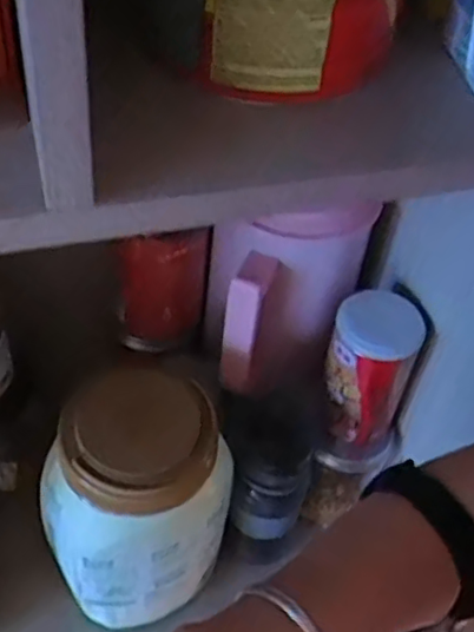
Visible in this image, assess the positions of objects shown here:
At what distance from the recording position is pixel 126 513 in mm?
476

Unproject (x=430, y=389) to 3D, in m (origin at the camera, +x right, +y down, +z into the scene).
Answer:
(0.149, 0.056, 0.572)

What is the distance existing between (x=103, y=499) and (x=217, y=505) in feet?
0.33

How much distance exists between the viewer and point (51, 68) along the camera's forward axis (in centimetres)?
22.9

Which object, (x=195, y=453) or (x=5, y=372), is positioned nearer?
(x=195, y=453)

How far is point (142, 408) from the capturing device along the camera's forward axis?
49.5 centimetres

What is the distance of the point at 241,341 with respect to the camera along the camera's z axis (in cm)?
55.9

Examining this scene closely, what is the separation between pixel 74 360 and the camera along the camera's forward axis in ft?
2.07

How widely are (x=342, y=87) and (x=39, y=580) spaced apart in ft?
1.84

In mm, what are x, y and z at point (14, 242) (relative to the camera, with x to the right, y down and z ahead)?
(-87, -29, 272)

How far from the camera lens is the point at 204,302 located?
2.016 ft

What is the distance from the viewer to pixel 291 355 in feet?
1.97

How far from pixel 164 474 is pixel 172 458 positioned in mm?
13

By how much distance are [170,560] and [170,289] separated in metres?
0.21

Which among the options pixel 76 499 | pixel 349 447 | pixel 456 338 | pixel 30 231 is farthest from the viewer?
pixel 349 447

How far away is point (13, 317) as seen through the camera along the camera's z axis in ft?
1.94

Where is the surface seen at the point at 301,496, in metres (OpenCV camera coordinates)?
(0.049, 0.142, 0.579)

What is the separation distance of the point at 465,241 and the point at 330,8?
0.790 feet

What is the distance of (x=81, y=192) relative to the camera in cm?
26.4

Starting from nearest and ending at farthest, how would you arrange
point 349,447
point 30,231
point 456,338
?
point 30,231 < point 456,338 < point 349,447

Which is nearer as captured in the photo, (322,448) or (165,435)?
(165,435)

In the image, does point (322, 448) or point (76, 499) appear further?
point (322, 448)

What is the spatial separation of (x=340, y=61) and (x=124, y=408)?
0.28 meters
